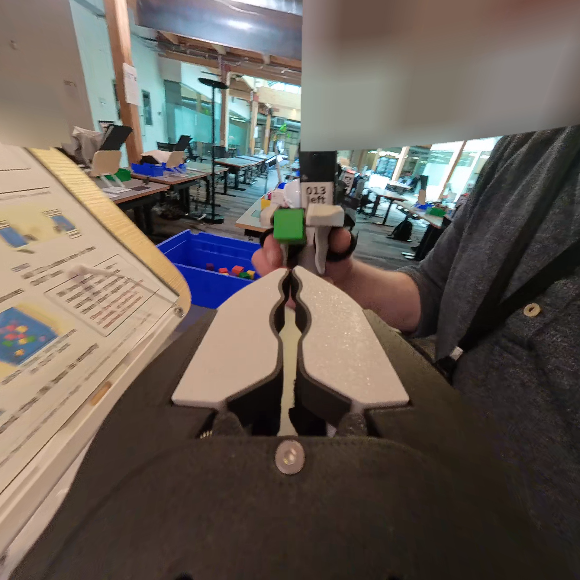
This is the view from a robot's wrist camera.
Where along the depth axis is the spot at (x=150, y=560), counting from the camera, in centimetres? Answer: Approx. 3.7 cm
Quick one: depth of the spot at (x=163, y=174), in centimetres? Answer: Approx. 321.4 cm
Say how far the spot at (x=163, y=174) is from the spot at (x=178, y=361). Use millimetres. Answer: Approx. 3864 mm
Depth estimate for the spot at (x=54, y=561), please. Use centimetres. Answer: Approx. 3.9 cm
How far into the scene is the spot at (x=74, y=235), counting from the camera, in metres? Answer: Approx. 0.224 m
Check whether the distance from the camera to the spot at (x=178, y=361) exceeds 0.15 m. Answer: No
